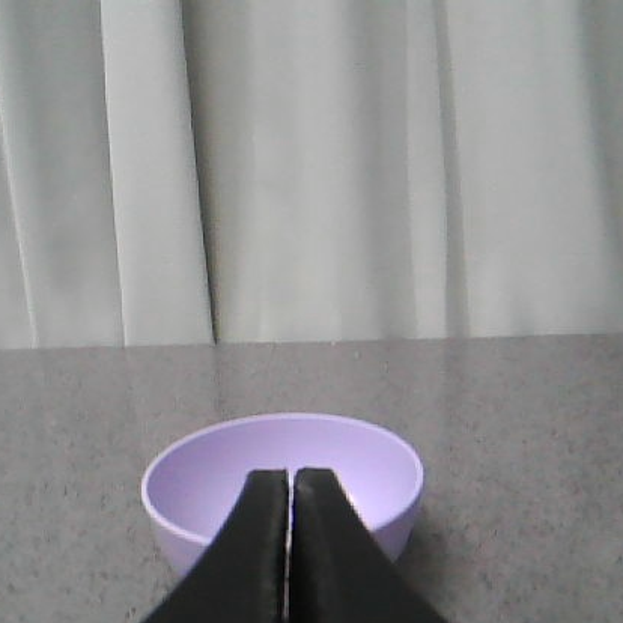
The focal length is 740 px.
Query: Is the small round lavender plastic bowl located at (191, 488) to the gripper's left or to its right?
Result: left
Query: How far past the fingertips, in the pointing direction, is the small round lavender plastic bowl located at (191, 488) in cm? Leave out the unit.
Result: 23.3
